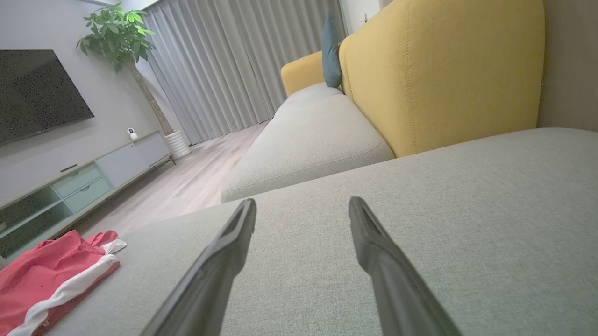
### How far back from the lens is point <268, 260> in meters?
0.30

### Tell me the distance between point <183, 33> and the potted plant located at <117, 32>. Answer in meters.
0.99

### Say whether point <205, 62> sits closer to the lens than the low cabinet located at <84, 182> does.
no

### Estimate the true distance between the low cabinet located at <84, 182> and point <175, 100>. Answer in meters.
2.32

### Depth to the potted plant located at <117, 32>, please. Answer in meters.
2.55

